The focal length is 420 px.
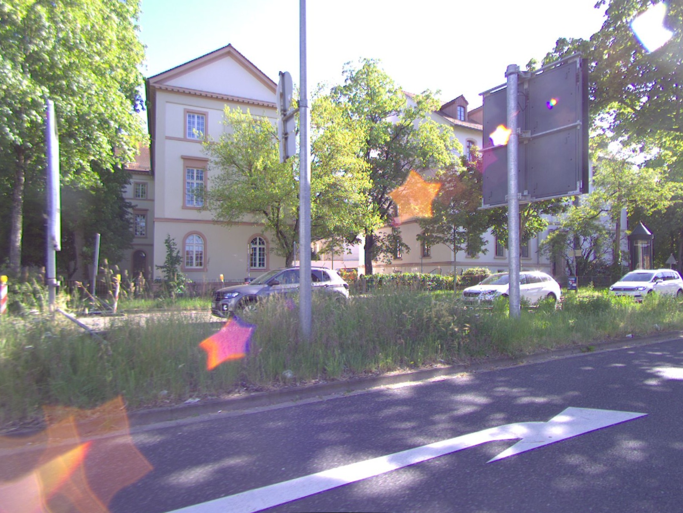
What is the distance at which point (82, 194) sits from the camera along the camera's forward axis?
24856 mm

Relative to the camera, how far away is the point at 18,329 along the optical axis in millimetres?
4391

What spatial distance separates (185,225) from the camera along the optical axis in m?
26.5

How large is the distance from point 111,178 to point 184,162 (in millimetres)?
4430

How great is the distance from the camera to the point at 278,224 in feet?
82.6

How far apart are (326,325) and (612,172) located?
2869 cm

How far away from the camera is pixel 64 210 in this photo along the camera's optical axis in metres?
27.9

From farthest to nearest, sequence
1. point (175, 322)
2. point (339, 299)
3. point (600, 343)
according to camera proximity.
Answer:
point (600, 343) > point (339, 299) > point (175, 322)

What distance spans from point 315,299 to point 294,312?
1390 millimetres

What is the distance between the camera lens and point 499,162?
9.85 metres

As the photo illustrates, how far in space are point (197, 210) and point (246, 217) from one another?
3.09 metres

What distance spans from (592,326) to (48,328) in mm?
9069

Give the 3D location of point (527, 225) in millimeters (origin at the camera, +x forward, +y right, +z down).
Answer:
(28060, 12415, -1973)

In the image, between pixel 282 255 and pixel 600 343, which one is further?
pixel 282 255

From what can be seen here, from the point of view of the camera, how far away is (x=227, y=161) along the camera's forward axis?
2464 centimetres

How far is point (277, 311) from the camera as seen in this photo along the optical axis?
19.6 ft

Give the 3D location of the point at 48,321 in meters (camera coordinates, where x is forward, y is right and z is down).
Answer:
(5.34, -3.72, 0.79)

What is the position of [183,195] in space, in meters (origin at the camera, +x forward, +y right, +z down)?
(26.56, -9.96, -3.70)

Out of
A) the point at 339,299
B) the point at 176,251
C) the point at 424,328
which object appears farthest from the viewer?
the point at 176,251

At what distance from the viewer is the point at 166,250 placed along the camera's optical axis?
2437cm

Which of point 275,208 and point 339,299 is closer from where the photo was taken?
point 339,299

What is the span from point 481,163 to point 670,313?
569 centimetres

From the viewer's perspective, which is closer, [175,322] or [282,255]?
[175,322]
